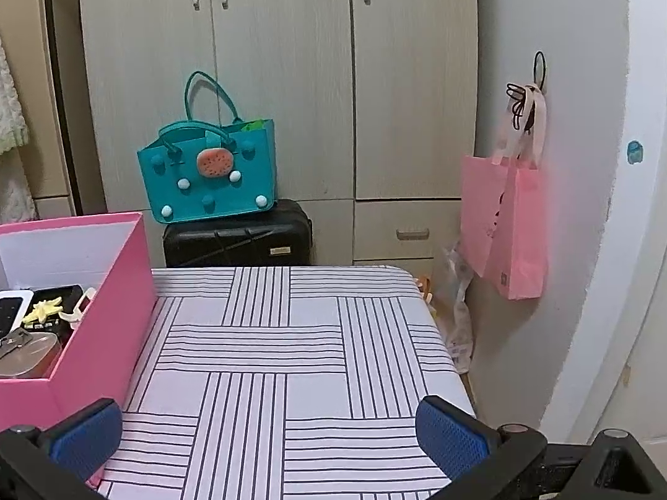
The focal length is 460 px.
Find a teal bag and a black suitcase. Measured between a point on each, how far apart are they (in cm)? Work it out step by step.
Teal bag: at (207, 170), depth: about 101.3 cm
Black suitcase: at (239, 236), depth: about 107.8 cm
Gap across the image: about 16.2 cm
Depth gap = 107.8 - 101.3 = 6.5 cm
Straight-line distance = sqrt(gap across the image^2 + depth gap^2) = sqrt(16.2^2 + 6.5^2) = 17.5 cm
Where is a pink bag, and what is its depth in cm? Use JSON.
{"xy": [506, 222], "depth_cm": 82.8}
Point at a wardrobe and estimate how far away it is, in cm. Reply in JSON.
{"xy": [273, 23], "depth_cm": 101.9}
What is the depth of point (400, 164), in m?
1.20
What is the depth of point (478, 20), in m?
1.05
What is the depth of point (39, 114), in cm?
123.3
